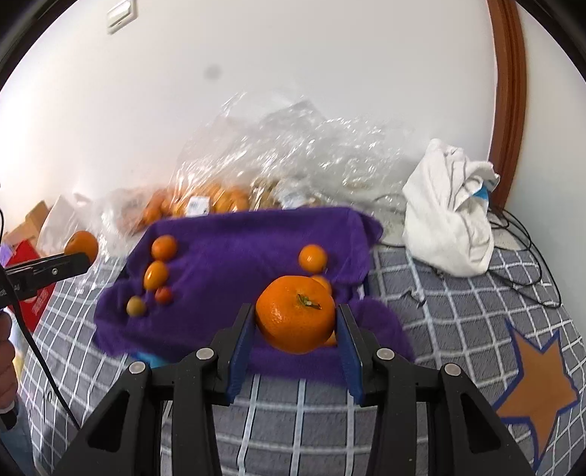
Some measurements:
Measured point to point, the grey checked bedspread @ (x=460, y=296) and the point at (x=306, y=65) are 43.0 centimeters apart.
The depth at the mandarin @ (x=163, y=247) is 30.6 centimeters.
Comparing how far the small red fruit @ (x=163, y=295) and the grey checked bedspread @ (x=460, y=296) are from the camera, the nearer is the grey checked bedspread.
In this image, the depth of the oval orange fruit @ (x=156, y=276) is roughly 26.6 centimeters.
